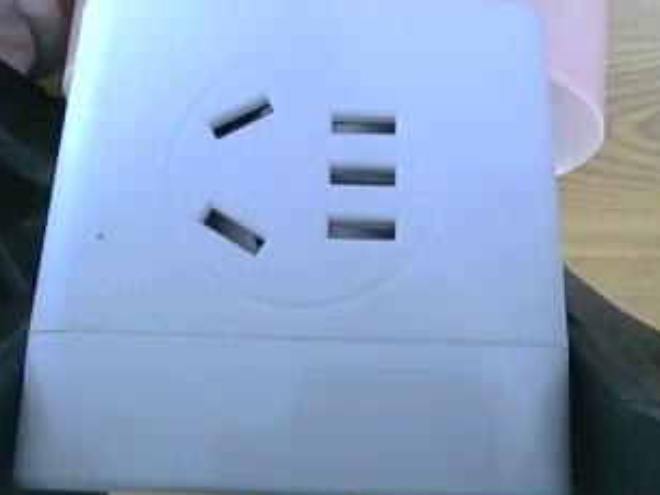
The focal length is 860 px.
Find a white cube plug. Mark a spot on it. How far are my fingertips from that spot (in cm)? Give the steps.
Where the fingertips would meet: pixel (316, 256), depth ≈ 14.9 cm
White cube plug: pixel (302, 300), depth ≈ 9.4 cm
Ahead = object depth - fingertip depth = 9.4 - 14.9 = -5.5 cm
Right of the fingertips ≈ 0.0 cm
Down from the fingertips ≈ -0.2 cm
Total distance = √(ahead² + right² + down²) = √((-5.5)² + 0.0² + (-0.2)²) = 5.5 cm
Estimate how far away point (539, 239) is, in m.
0.10
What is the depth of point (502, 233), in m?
0.10
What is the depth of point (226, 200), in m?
0.10
